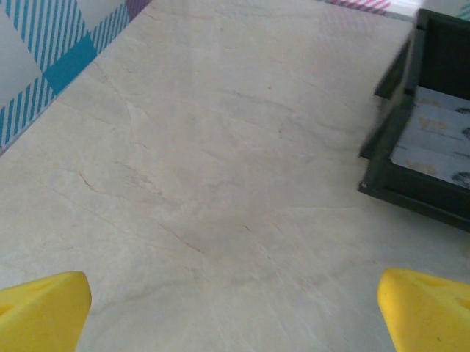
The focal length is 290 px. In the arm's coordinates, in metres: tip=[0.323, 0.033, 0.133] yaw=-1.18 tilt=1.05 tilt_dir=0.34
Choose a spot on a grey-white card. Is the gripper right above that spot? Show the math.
Grey-white card: at (433, 143)
Where the gripper would land: (218, 329)
Error right in the image: about 0.198 m
Error up in the image: about 0.150 m
Image right, in the arm's axes = (cos(yaw), sin(yaw)) = (cos(-1.18), sin(-1.18)) = (0.381, -0.925)
Image up, in the arm's axes = (-sin(yaw), cos(yaw)) = (0.925, 0.381)
Move = error right * image right + error up * image up = 0.198 * (0.381, -0.925) + 0.150 * (0.925, 0.381) = (0.214, -0.126) m
Goal = tip + move = (0.323, 0.033) + (0.214, -0.126) = (0.537, -0.093) m
Distance to move = sqrt(0.214^2 + (-0.126)^2) = 0.248 m
Lined up (within 0.02 m)? 0.248 >= 0.02, so no
